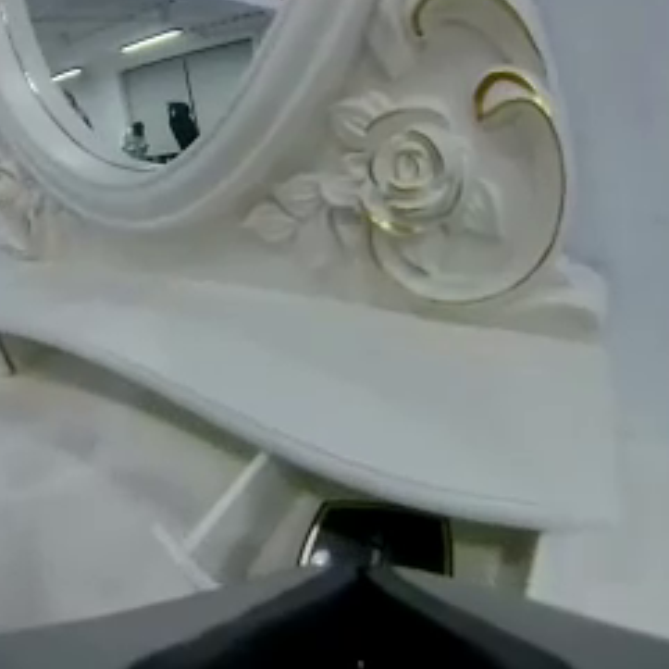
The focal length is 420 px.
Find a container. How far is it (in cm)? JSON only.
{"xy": [378, 542], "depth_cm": 19.2}
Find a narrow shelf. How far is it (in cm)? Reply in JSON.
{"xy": [303, 378], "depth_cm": 23.1}
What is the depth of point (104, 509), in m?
0.262
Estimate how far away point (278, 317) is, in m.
0.295
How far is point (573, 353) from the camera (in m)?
0.241
